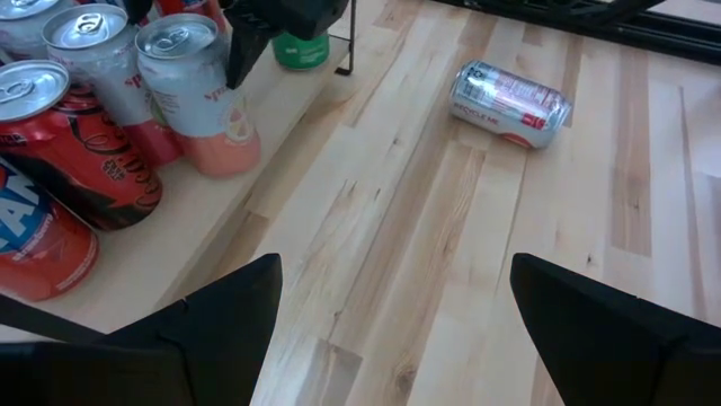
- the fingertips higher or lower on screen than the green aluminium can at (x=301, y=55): lower
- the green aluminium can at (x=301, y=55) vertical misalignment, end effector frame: up by 3in
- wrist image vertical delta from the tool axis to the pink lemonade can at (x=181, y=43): up by 3in
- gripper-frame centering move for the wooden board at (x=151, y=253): left by 7in, then down by 3in
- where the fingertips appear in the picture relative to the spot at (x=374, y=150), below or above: below
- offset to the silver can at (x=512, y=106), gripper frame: right by 6in, then up by 1in, then forward by 12in
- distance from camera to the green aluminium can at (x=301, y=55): 16in
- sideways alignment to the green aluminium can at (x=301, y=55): left by 3in
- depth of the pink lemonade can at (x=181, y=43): 10in
